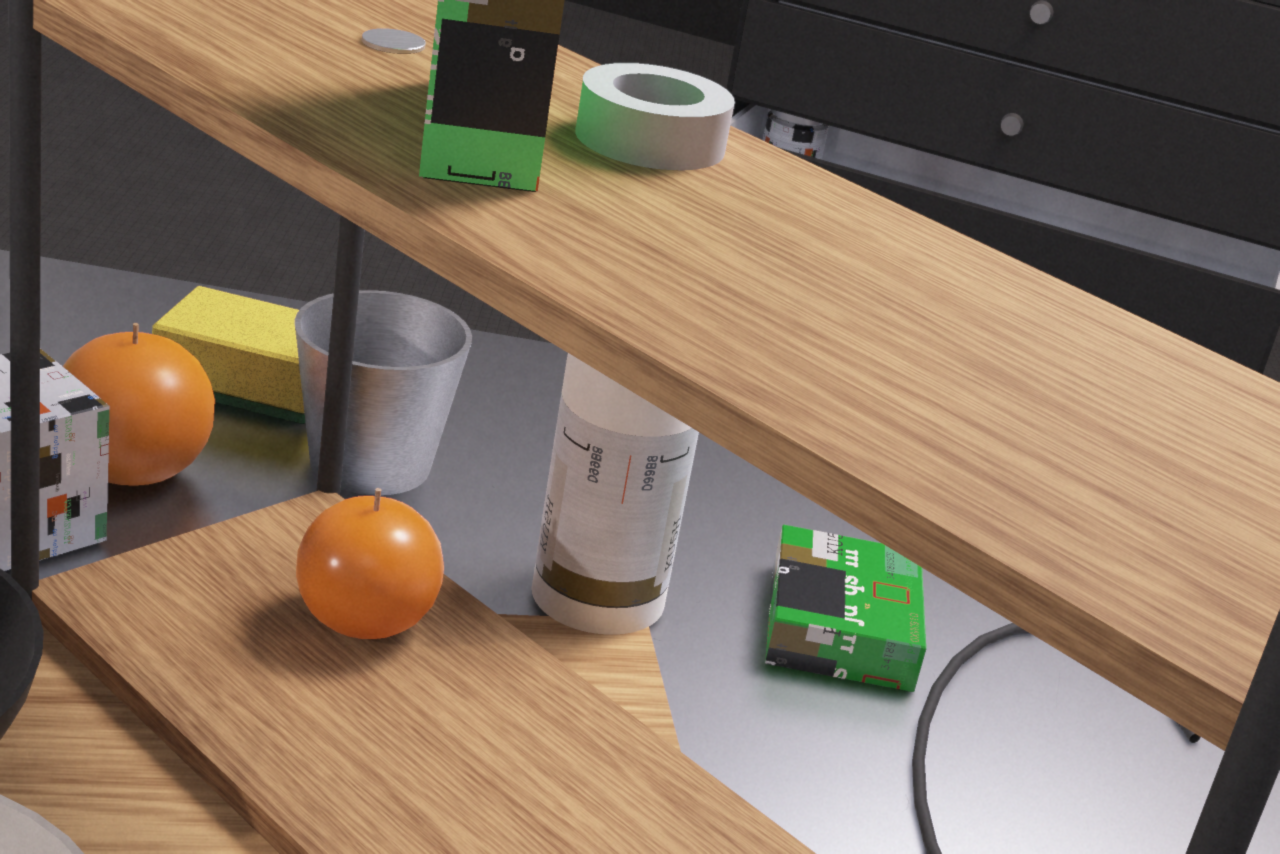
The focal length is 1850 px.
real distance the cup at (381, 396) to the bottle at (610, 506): 14.4cm
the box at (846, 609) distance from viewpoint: 86.9cm
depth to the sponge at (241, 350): 98.1cm
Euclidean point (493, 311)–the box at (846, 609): 191.3cm
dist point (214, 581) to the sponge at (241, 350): 18.9cm
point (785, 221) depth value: 59.6cm
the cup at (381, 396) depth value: 90.4cm
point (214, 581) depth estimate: 82.9cm
